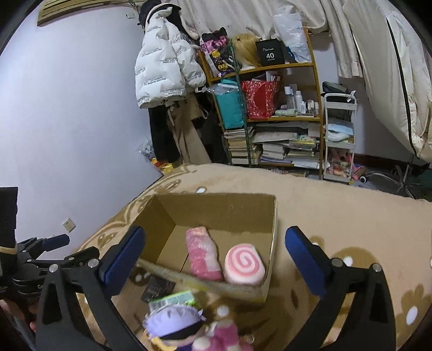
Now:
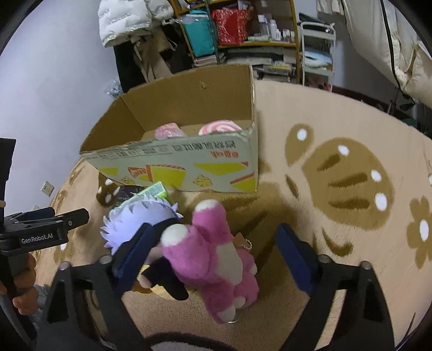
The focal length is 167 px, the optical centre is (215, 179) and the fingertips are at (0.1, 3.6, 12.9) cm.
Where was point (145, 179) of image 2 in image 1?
[176, 280]
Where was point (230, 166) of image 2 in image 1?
[245, 295]
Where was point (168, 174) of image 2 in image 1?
[196, 285]
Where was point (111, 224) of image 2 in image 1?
[152, 320]
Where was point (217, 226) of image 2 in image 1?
[230, 337]
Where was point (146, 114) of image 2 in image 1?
[178, 214]
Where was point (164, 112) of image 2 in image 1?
[195, 216]
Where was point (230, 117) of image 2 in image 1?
[252, 230]
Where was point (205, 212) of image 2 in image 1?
[222, 329]
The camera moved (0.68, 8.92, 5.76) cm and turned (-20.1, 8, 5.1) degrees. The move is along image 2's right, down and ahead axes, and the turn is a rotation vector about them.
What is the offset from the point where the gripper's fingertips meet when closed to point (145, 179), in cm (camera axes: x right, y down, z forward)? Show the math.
Same point in image 1: (176, 280)
Lens distortion: too large to triangulate
Depth: about 22.0 cm
Right of the camera: about -9.8 cm
Down from the camera: about 0.1 cm
From the fingertips = (right, down, depth) - fingertips = (-9.8, 0.1, 22.0) - (0.1, 3.6, 12.9) = (-9.9, -3.5, 9.1) cm
Would the fingertips close on that exact spot? no
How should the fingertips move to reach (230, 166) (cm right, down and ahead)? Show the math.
Same point in image 1: (245, 295)
Lens distortion: too large to triangulate
Depth: about 16.4 cm
Right of the camera = (x - centre x) * depth / focal length = (230 - 215) * 16.4 / 167 = 1.5 cm
Down from the camera = (y - centre y) * depth / focal length = (166 - 179) * 16.4 / 167 = -1.3 cm
From the fingertips = (right, down, depth) - fingertips = (1.5, -1.3, 16.4) - (0.1, 3.6, 12.9) = (1.4, -4.9, 3.5) cm
Would the fingertips close on that exact spot? no
